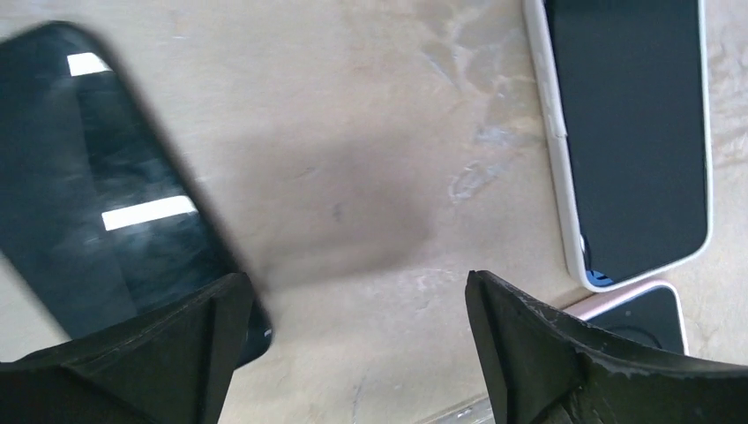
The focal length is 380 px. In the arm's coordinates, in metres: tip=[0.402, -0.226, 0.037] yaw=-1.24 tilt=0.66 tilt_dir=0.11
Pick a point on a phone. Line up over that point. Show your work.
Phone: at (619, 49)
Going straight down, the gripper lands at: (353, 260)
Offset right in the picture: about 0.112 m
Offset up in the picture: about 0.093 m
Picture right, in the arm's axes = (cos(yaw), sin(yaw)) = (cos(-1.24), sin(-1.24)) = (0.325, -0.946)
Picture up, in the arm's axes = (-sin(yaw), cos(yaw)) = (0.946, 0.325)
Move = offset right * picture right + offset up * picture up = 0.112 * (0.325, -0.946) + 0.093 * (0.946, 0.325) = (0.124, -0.076) m
Target = tip + move = (0.402, -0.226) + (0.124, -0.076) = (0.526, -0.302) m
Length of the move = sqrt(0.124^2 + (-0.076)^2) = 0.145 m
Already lined up (within 0.02 m)? 0.145 >= 0.02, so no
